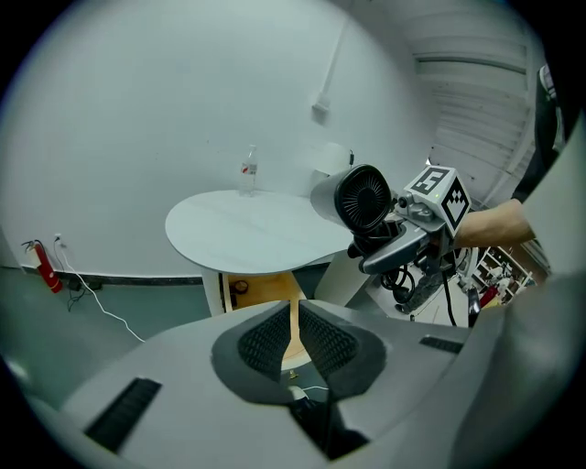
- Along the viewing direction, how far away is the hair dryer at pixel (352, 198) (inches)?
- 5.3 inches.
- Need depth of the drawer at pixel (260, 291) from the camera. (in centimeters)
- 48.5 centimeters.
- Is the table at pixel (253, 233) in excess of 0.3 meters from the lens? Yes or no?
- Yes.
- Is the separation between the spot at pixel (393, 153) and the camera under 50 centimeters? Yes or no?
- No.
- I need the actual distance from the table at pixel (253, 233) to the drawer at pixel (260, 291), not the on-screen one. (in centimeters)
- 24.0 centimeters.
